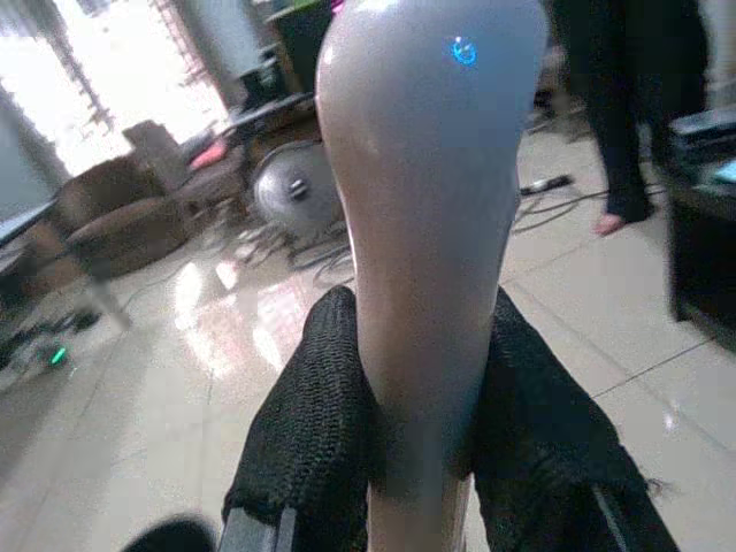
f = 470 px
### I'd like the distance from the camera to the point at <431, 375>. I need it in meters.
about 0.065 meters

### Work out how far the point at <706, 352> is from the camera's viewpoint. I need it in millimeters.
about 982 millimeters

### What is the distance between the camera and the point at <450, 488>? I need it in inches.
about 3.3 inches

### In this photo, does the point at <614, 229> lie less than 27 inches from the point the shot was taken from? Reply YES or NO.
NO

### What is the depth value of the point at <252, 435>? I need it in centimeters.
about 7.3 centimeters

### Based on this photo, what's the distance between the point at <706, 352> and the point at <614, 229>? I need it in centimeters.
about 56.8 centimeters

